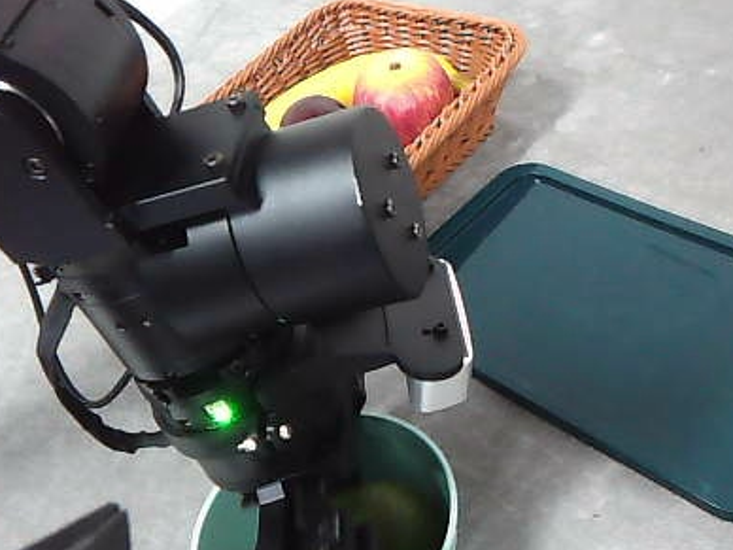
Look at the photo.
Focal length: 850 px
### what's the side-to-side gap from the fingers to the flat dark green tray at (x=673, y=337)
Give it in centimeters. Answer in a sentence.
The lateral offset of the flat dark green tray at (x=673, y=337) from the gripper fingertips is 12.7 cm right.

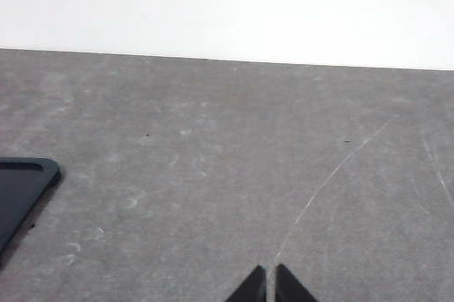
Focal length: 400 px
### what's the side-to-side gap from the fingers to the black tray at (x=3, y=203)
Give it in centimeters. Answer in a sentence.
The lateral offset of the black tray at (x=3, y=203) from the gripper fingertips is 21.1 cm left.

